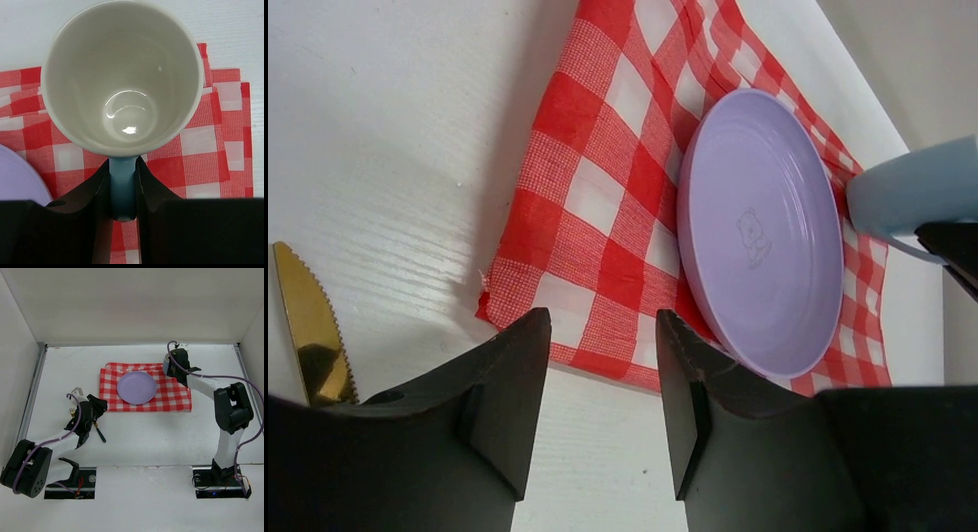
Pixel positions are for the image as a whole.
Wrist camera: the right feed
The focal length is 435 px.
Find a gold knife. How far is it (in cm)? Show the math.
Pixel: (307, 322)
Opposite edges: (295, 254), (332, 402)
Size in the image = √((332 − 295)² + (402 − 254)²) = 153 px
Real size ≈ 5.2 cm
Depth = focal length × real size ÷ size in the image = 435 × 5.2 ÷ 153 = 14.8 cm
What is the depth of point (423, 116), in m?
0.18
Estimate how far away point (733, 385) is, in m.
0.08
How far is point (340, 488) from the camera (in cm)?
4.5
